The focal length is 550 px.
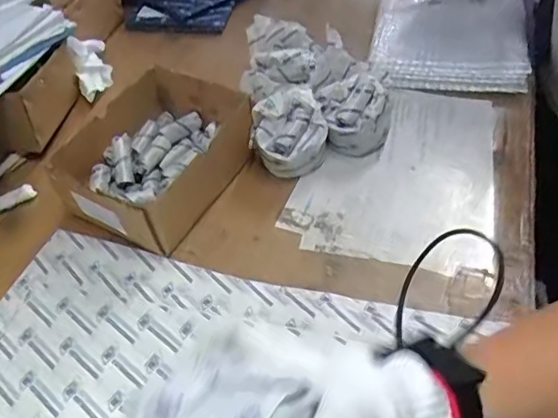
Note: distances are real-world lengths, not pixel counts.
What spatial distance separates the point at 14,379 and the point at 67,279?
0.116 m

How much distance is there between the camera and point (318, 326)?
54.5cm

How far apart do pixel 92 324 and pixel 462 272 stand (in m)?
0.390

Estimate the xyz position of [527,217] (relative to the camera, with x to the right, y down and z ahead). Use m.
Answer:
(0.280, 0.009, 0.621)

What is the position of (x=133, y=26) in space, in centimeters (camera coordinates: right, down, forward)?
(-25.6, -32.1, 96.9)

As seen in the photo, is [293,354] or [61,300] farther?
[61,300]

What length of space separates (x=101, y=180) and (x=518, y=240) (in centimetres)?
48.8

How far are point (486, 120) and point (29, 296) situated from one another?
0.623 metres

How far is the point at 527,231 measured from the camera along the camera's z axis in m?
0.614

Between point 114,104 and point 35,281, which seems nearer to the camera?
point 35,281

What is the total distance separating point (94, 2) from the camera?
90.3cm

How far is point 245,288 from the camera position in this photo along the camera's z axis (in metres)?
0.581

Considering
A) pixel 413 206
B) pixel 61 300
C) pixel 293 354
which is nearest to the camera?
pixel 293 354

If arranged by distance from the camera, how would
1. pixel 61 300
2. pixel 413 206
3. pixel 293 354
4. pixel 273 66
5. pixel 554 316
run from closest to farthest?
pixel 554 316
pixel 293 354
pixel 61 300
pixel 413 206
pixel 273 66

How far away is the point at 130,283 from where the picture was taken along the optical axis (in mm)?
593

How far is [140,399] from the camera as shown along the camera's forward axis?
507 mm

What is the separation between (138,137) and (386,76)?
1.129 feet

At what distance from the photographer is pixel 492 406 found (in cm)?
34.8

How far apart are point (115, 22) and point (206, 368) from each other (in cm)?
83.2

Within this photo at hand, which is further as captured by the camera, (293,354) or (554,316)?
(293,354)

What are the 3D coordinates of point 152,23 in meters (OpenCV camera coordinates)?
(-0.218, -0.320, 0.949)

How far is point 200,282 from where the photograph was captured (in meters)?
0.591

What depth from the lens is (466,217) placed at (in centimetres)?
64.3
